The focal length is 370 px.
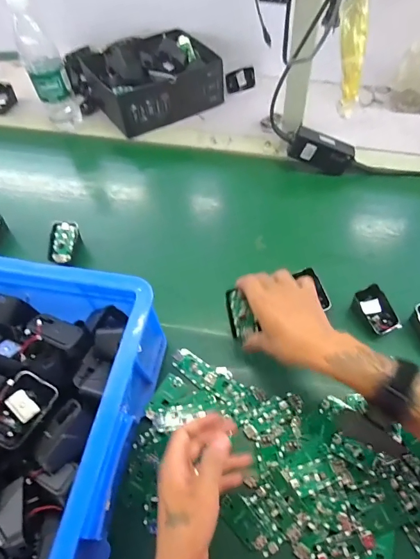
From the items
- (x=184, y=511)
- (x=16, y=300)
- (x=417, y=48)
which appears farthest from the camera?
(x=417, y=48)

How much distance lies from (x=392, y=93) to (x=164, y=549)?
95.0 centimetres

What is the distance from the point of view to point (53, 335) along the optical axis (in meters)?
0.445

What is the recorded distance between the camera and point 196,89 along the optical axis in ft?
2.678

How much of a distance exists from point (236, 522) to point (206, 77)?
31.73 inches

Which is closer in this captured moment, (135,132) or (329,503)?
(329,503)

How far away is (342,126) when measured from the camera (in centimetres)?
79.1

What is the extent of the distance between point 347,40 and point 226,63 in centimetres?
78.9

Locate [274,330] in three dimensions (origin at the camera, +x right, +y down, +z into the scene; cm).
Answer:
(7.2, 5.7, 40.7)

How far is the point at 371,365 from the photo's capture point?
1.149 feet

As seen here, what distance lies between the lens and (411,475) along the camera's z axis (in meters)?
0.409

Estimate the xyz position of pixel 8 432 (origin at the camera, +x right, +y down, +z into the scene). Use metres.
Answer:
(-0.203, 0.156, 0.381)

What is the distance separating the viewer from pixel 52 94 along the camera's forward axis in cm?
77.8

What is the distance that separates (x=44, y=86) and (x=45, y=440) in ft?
2.205

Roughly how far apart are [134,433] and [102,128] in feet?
2.221

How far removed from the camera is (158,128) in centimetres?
82.1

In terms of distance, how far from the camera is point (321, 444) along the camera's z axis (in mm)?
438

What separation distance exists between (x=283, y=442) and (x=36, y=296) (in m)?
0.357

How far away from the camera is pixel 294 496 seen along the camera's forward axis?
1.350 feet

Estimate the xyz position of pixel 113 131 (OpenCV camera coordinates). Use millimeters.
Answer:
(-211, -324, 872)

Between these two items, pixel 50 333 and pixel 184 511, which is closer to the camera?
pixel 184 511

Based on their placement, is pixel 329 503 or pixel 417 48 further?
pixel 417 48

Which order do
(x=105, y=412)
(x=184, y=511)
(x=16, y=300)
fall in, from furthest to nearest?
(x=16, y=300)
(x=105, y=412)
(x=184, y=511)
